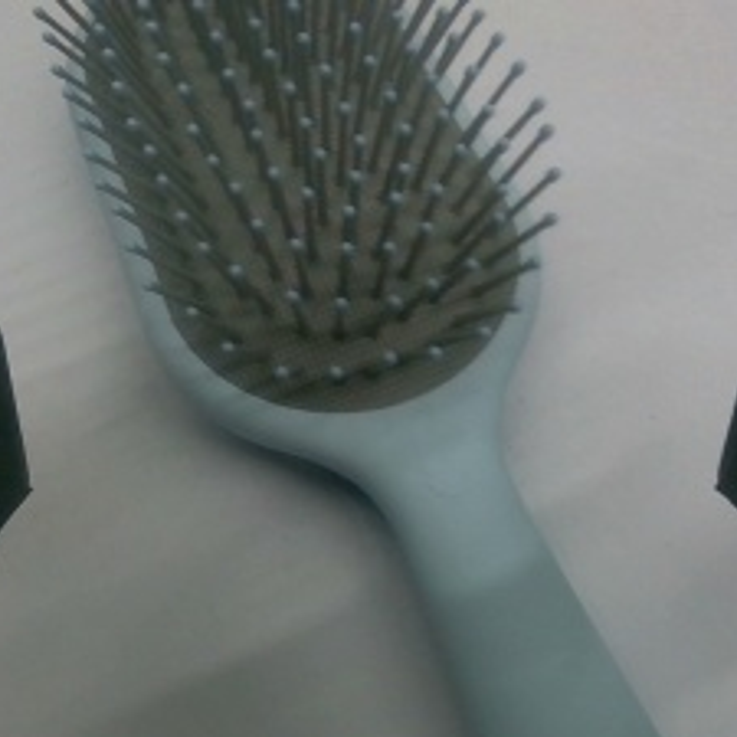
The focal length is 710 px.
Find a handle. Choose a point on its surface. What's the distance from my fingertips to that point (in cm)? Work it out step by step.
Where the fingertips would meet: at (370, 363), depth ≈ 10.8 cm
Handle: at (561, 728), depth ≈ 9.6 cm
Ahead = object depth − fingertip depth = 9.6 − 10.8 = -1.2 cm
Right of the fingertips ≈ 2.5 cm
Down from the fingertips ≈ 5.0 cm
Straight-line distance = √(ahead² + right² + down²) = √((-1.2)² + 2.5² + 5.0²) = 5.7 cm
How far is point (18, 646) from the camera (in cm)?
12.0
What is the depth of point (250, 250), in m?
0.102
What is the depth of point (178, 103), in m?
0.107
